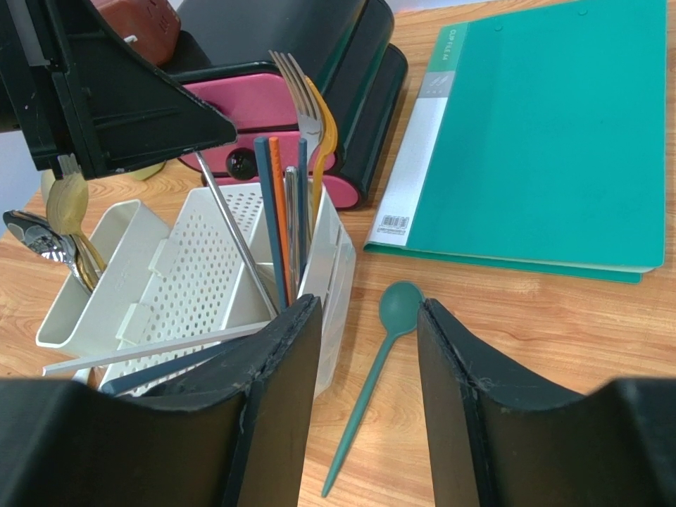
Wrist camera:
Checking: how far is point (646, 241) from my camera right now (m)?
about 0.32 m

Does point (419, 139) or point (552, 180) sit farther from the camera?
point (419, 139)

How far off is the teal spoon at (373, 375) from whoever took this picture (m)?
about 0.37 m

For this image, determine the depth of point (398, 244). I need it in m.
about 0.41 m

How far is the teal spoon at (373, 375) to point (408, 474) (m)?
about 0.08 m

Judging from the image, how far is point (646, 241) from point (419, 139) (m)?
about 0.23 m

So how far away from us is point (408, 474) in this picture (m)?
about 0.32 m

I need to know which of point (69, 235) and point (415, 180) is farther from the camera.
point (415, 180)

